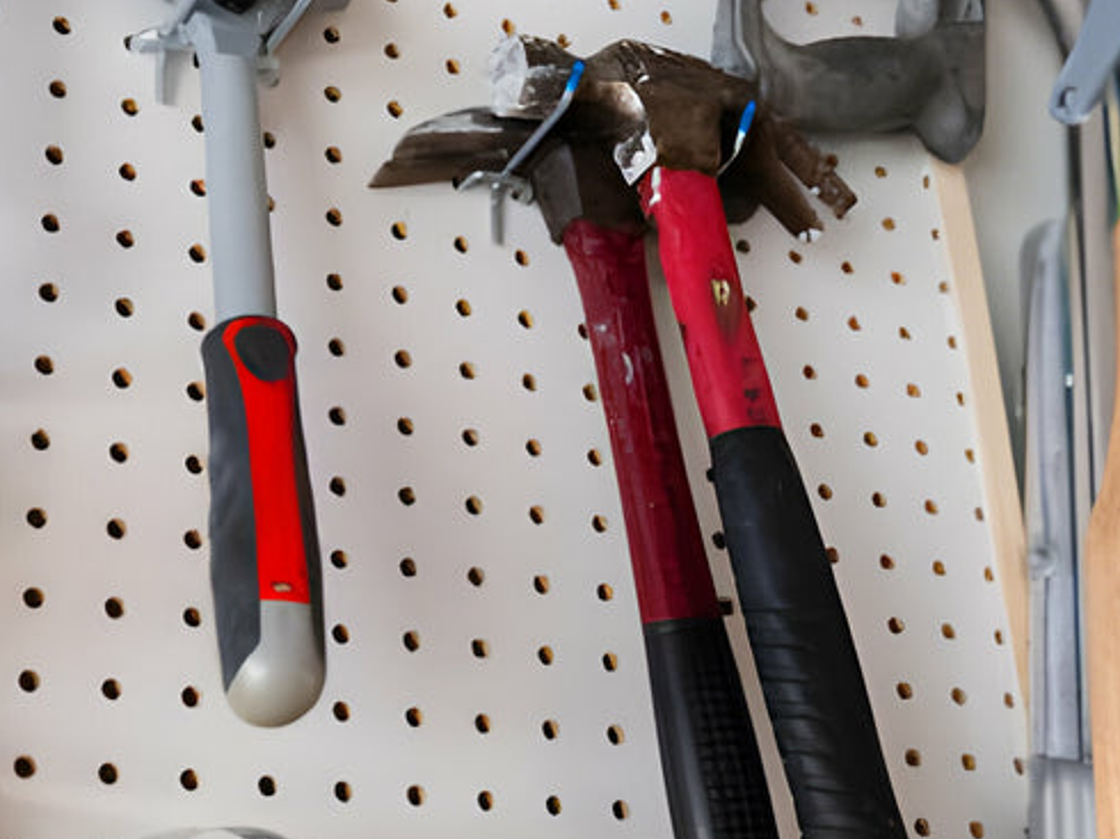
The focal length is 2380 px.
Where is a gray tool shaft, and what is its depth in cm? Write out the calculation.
Pixel: (234, 179)
Edge pixels: (202, 14), (248, 314)
Size in the image = sqrt((248 - 202)^2 + (314 - 14)^2) = 304 px
Actual size: about 9.7 cm
Distance = focal length * actual size / size in the image = 2380 * 9.7 / 304 = 75.9 cm
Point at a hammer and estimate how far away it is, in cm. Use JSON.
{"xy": [675, 645], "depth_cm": 77.2}
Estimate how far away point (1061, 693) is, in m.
0.848
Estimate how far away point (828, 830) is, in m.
0.732
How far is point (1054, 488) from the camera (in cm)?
88.7
